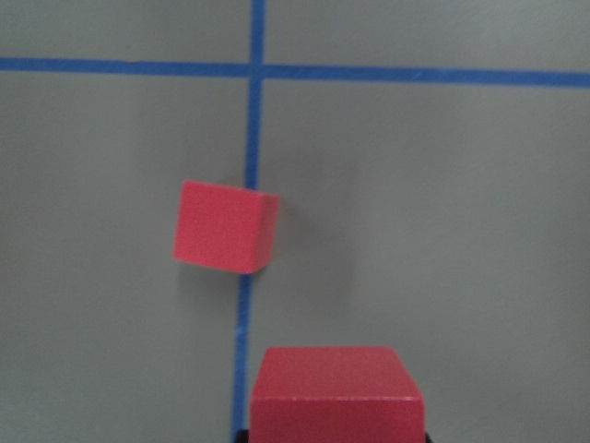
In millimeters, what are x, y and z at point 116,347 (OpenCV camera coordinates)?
(-130, 93, 310)

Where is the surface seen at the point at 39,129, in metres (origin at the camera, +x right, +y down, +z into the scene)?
(-0.187, -0.066, 0.309)

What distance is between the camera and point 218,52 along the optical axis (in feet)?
0.95

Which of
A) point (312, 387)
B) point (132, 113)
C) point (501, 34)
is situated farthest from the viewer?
point (132, 113)

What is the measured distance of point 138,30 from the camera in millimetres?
295

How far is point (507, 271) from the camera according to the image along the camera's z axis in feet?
0.90

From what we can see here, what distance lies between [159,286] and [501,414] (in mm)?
248

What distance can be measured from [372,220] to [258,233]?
3.15 inches

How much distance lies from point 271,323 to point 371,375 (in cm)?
16.3

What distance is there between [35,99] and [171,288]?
0.556 ft

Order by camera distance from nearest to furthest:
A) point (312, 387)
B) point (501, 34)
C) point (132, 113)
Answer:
point (312, 387) < point (501, 34) < point (132, 113)

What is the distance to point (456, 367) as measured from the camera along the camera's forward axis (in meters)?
0.28

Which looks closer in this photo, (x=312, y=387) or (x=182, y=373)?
(x=312, y=387)

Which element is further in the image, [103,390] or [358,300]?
[103,390]

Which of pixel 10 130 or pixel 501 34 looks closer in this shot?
pixel 501 34

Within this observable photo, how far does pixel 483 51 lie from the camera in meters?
0.27

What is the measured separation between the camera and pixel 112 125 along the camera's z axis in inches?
11.86

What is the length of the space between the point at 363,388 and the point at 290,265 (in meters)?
0.16

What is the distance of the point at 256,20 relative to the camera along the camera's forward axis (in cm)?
28.3

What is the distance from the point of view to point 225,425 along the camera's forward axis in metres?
0.30

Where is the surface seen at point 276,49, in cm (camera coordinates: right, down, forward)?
(-1.3, -11.3, 28.3)

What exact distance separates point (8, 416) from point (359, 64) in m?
0.37

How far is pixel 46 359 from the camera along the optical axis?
0.32 metres
